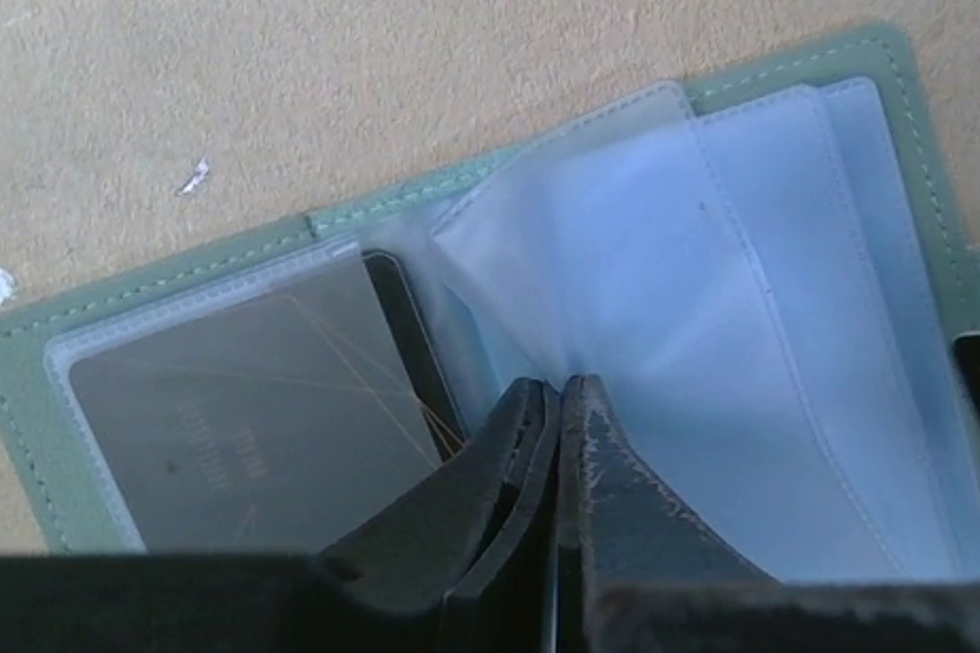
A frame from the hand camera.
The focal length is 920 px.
* **the grey credit card at (x=261, y=425) L-R distance from jaws:** left 0.050 m
